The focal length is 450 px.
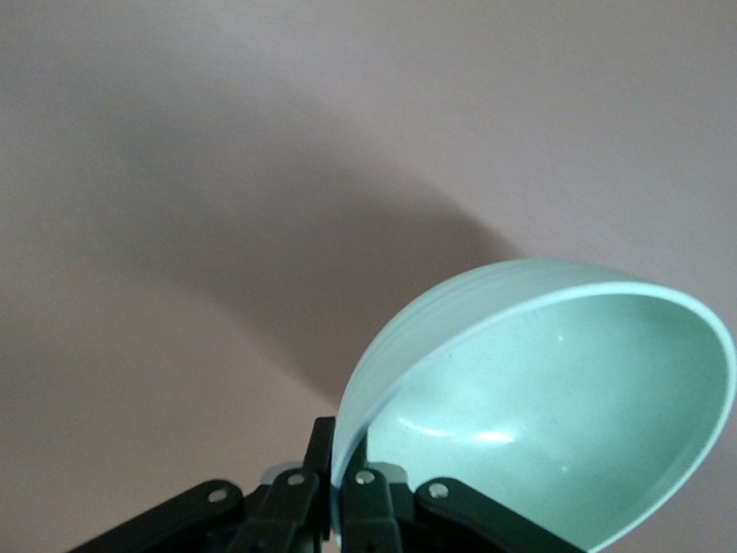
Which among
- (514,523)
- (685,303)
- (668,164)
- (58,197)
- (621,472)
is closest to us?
(514,523)

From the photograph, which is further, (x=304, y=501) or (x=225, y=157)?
(x=225, y=157)

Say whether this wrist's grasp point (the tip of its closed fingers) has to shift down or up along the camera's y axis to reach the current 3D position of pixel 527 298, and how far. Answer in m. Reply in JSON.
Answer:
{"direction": "up", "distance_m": 0.054}

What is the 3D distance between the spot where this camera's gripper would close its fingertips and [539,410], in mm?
95

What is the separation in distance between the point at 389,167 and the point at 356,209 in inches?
1.10

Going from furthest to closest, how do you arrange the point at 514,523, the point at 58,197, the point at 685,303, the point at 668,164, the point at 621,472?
the point at 58,197
the point at 668,164
the point at 621,472
the point at 685,303
the point at 514,523

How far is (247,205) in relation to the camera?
0.243 meters

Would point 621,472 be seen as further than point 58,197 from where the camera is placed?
No

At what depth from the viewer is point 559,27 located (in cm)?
21.1

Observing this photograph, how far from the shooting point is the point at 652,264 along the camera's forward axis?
23.0 centimetres

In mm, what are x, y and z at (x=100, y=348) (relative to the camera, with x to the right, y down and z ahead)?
(-166, 43, 271)

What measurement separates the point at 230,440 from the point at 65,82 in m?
0.226

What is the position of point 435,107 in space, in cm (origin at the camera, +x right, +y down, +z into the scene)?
(3.3, -8.6, 22.5)

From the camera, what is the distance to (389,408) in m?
0.191

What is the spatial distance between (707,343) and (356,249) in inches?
6.25

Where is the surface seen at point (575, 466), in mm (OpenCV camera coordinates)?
(89, 82, 193)

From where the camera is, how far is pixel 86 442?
0.942ft

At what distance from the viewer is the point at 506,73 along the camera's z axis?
8.58 inches

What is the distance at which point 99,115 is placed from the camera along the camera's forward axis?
0.242m

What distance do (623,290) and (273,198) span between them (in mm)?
174

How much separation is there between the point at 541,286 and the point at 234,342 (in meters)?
0.192

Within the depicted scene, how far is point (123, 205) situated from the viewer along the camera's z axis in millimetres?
251

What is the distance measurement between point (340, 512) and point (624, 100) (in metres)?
0.221

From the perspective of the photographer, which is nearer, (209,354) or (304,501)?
(304,501)

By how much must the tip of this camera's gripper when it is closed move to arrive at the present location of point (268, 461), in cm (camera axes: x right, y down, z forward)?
(-5.3, 5.5, 11.4)

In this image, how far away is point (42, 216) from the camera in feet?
0.846

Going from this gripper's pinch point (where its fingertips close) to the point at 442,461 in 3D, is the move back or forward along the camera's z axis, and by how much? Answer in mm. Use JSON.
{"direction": "forward", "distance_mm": 35}
